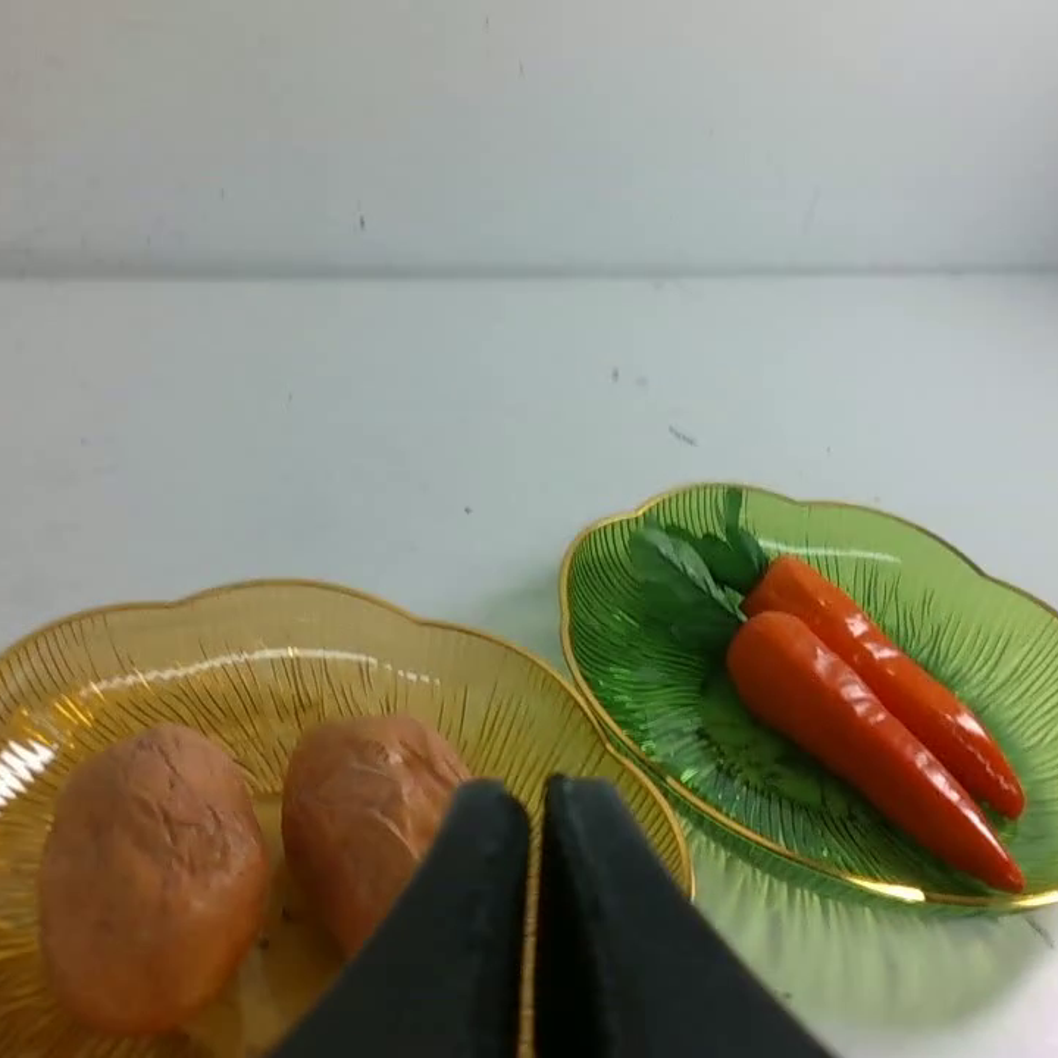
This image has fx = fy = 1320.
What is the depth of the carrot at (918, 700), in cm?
52.7
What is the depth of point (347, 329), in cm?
75.7
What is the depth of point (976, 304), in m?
1.001
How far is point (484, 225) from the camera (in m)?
0.835
